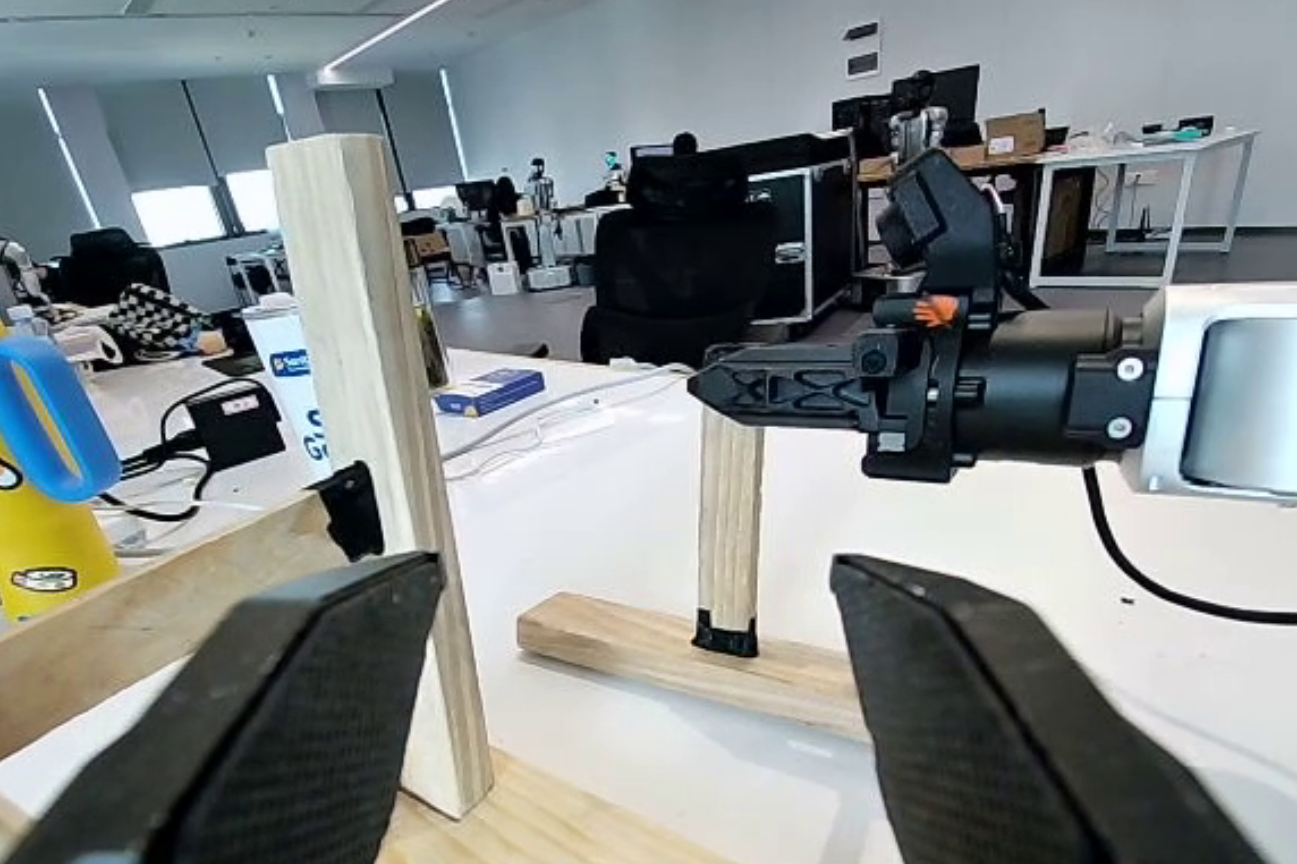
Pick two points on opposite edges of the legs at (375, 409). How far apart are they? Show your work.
True size ≈ 20.8 cm
Edge pixels: (323, 135), (454, 815)
Size in pixels = √((454 - 323)² + (815 - 135)²) = 693 px
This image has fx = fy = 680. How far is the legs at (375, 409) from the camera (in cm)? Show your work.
Depth = focal length × true size / size in pixels = 680 × 20.8 / 693 = 20.4 cm
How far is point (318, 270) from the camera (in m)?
0.199
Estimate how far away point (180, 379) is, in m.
1.184
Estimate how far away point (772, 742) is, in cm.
27.7
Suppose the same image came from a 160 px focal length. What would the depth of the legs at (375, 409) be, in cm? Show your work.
Depth = focal length × true size / size in pixels = 160 × 20.8 / 693 = 4.8 cm
